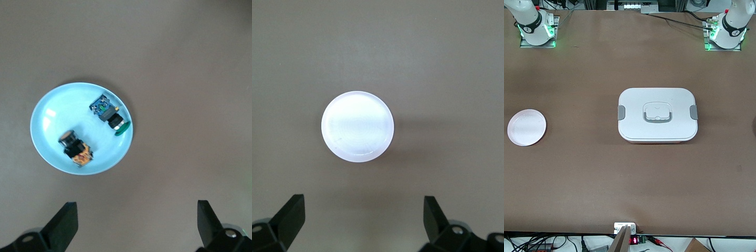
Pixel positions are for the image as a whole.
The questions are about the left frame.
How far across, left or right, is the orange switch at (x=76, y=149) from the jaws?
13.0 centimetres left
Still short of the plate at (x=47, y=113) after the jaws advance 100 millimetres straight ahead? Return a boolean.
true
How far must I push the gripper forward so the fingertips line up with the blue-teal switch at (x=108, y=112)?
21.3 centimetres
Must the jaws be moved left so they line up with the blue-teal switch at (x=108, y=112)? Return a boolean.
true
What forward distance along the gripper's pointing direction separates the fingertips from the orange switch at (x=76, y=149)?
21.7 centimetres
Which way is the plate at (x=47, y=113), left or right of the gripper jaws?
left
